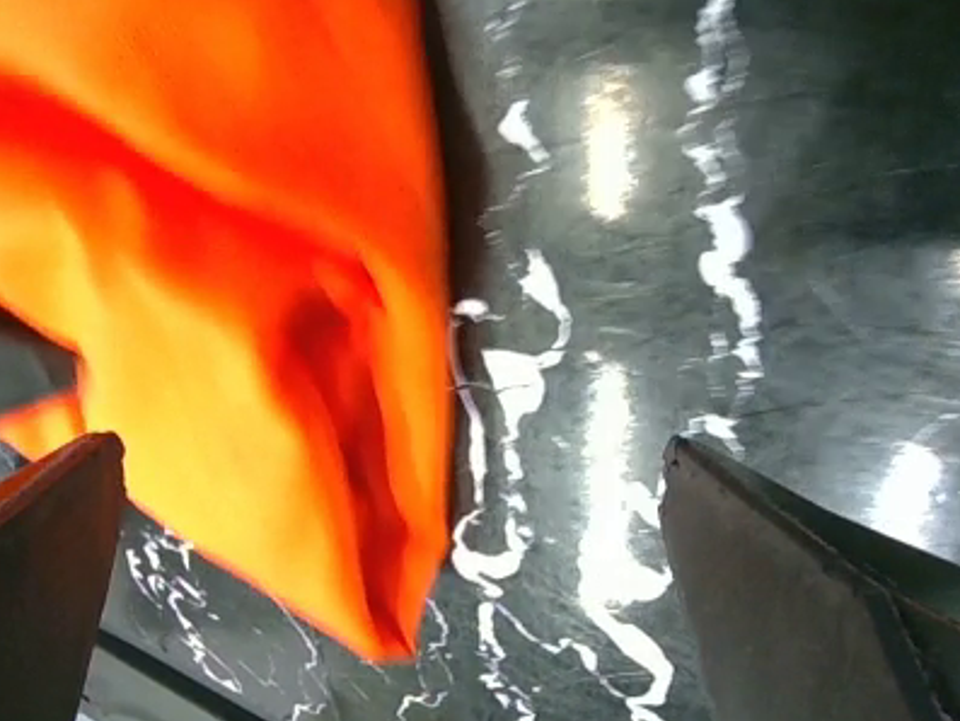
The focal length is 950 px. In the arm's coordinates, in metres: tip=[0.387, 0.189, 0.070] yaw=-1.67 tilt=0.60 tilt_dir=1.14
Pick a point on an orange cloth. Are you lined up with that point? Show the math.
Orange cloth: pixel (114, 73)
Where the gripper would land if it went straight down: (551, 272)
Gap right in the picture ≈ -0.077 m
Gap up in the picture ≈ 0.037 m
Picture right, in the arm's axes = (cos(yaw), sin(yaw)) = (cos(-1.67), sin(-1.67)) = (-0.099, -0.995)
Picture up, in the arm's axes = (-sin(yaw), cos(yaw)) = (0.995, -0.099)
Move = gap right × picture right + gap up × picture up = -0.077 × (-0.099, -0.995) + 0.037 × (0.995, -0.099) = (0.044, 0.073) m
Goal = tip + move = (0.387, 0.189) + (0.044, 0.073) = (0.431, 0.262) m
Distance to move = √(0.044² + 0.073²) = 0.085 m
Lined up (within 0.02 m)? 0.085 ≥ 0.02, so no
